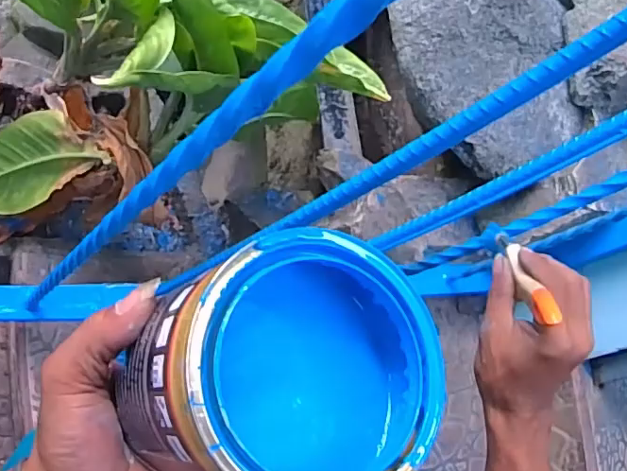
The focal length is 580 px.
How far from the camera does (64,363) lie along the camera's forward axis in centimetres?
24.2

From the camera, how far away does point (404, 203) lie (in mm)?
704

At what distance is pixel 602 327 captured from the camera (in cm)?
69.8

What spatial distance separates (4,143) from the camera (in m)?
0.607

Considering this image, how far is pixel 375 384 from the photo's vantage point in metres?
0.256

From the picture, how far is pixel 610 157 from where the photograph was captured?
25.78 inches

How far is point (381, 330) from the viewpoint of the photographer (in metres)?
0.265
